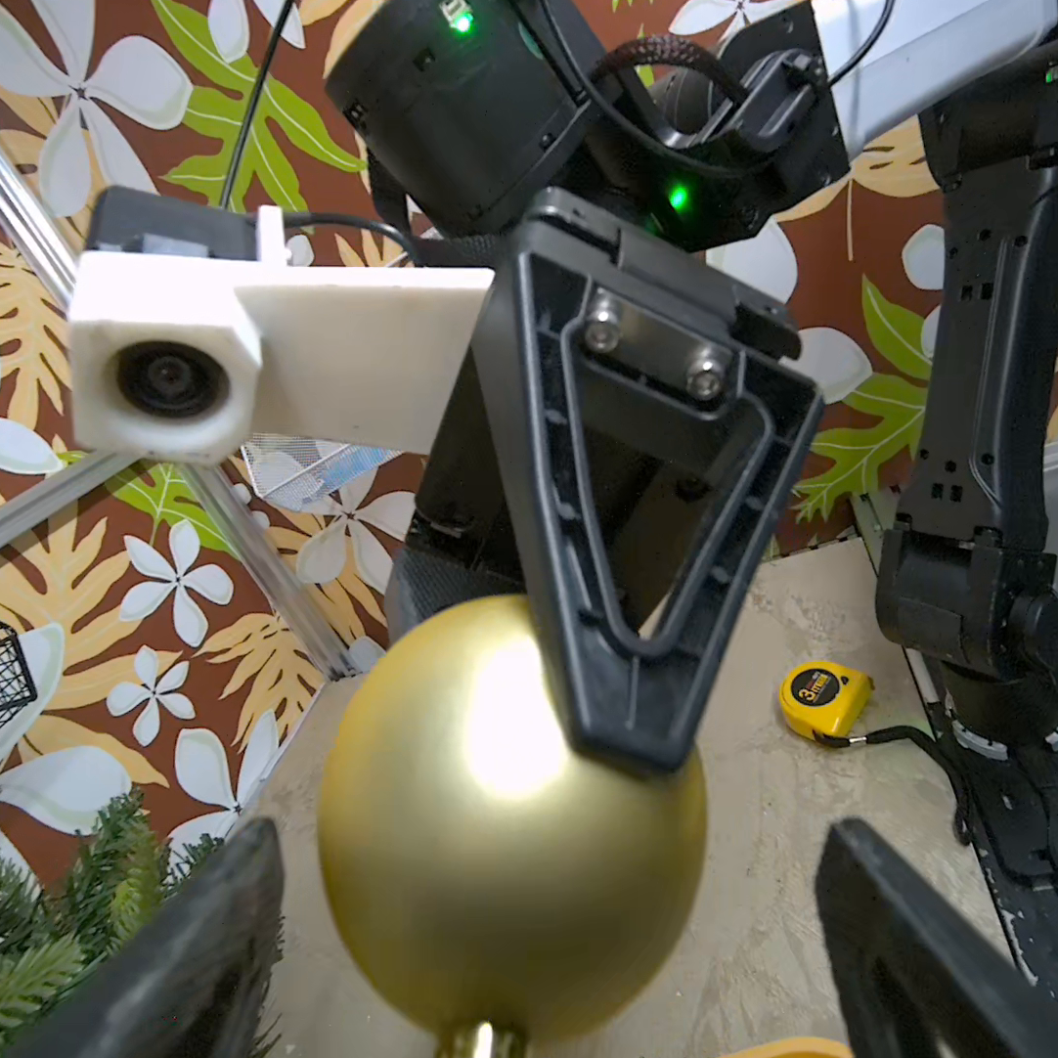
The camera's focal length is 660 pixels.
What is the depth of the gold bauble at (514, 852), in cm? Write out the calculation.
Actual size ≈ 5.0 cm
Edges: (351, 702), (649, 977)
Apparent size = √((649 − 351)² + (977 − 702)²) = 405 px
Depth = focal length × actual size ÷ apparent size = 660 × 5.0 ÷ 405 = 8.1 cm
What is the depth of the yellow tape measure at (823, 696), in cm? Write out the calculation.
Actual size ≈ 5.8 cm
Edges: (810, 739), (834, 663)
Apparent size = √((834 − 810)² + (739 − 663)²) = 80 px
Depth = focal length × actual size ÷ apparent size = 660 × 5.8 ÷ 80 = 47.9 cm
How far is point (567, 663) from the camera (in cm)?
8.3
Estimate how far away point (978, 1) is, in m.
0.27
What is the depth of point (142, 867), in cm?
23.4
